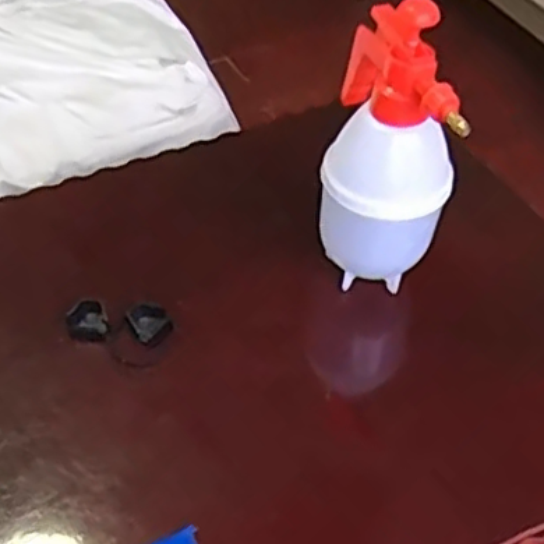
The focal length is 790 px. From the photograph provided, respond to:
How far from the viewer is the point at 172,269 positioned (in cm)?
85.7

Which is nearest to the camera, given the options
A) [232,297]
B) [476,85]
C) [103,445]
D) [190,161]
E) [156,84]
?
[103,445]

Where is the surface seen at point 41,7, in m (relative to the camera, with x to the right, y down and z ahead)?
(-0.458, -0.523, 1.576)

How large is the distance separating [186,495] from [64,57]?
3.241 ft

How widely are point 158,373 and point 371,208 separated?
0.821 feet

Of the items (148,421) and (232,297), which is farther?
(232,297)

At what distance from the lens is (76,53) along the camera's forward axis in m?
1.41

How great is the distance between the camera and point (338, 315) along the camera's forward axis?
833 mm

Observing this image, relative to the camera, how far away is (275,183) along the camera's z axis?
2.935 ft

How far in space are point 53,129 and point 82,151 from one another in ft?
0.19

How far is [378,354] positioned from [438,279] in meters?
0.12

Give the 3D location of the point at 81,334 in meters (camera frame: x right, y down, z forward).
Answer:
(-0.186, 0.060, 0.758)

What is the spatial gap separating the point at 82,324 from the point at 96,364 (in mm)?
43

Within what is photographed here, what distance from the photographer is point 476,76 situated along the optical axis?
1936mm

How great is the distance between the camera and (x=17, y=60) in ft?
4.69

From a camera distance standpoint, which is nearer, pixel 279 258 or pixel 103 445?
pixel 103 445

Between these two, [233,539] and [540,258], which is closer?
[233,539]

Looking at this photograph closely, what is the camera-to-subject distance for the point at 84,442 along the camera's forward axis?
68.2 centimetres

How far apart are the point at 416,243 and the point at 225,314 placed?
211 mm

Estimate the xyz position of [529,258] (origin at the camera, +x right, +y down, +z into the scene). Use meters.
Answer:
(0.282, -0.014, 0.895)

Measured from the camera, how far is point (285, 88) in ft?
8.23

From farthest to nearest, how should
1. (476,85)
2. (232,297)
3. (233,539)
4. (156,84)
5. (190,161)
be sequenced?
(476,85) → (156,84) → (190,161) → (232,297) → (233,539)

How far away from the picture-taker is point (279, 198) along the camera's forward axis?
0.89m
